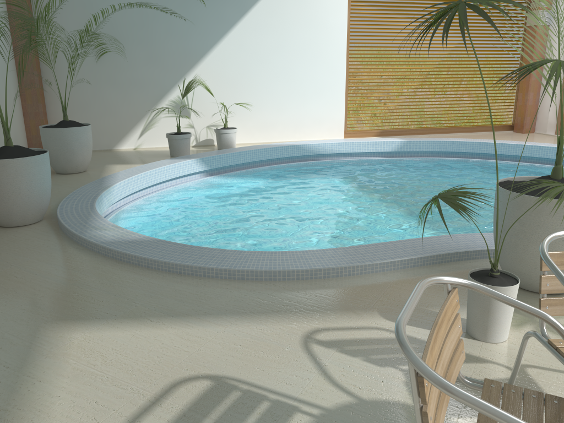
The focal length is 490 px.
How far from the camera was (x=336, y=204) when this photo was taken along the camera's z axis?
6109mm

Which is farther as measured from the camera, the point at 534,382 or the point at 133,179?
the point at 133,179

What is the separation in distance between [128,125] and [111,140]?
39 centimetres

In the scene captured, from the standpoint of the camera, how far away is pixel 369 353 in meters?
2.44

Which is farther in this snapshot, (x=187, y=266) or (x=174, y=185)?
(x=174, y=185)

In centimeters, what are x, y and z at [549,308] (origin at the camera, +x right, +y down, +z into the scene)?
(105, 38, 192)

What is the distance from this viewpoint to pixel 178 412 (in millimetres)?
2025

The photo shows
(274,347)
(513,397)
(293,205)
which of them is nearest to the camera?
(513,397)

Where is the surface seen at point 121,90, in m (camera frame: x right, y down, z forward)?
(-2.78, -2.09, 8.46)

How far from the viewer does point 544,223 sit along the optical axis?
2.83m

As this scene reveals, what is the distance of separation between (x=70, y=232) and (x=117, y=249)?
0.73 m

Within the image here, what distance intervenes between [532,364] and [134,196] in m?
5.23

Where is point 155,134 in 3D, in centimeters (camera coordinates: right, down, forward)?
(-229, -139, 880)

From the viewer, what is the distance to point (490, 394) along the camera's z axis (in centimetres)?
156

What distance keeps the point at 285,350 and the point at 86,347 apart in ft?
3.35

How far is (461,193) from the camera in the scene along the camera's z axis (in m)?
2.47

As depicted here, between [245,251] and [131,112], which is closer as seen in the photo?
[245,251]

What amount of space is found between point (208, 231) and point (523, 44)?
891cm

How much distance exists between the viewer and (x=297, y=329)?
267cm

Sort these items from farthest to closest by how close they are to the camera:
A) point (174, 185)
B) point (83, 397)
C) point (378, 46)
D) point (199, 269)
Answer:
point (378, 46) > point (174, 185) > point (199, 269) > point (83, 397)

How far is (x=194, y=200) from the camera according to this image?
6.31 metres

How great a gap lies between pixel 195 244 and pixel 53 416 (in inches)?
109

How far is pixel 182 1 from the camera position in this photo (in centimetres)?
834
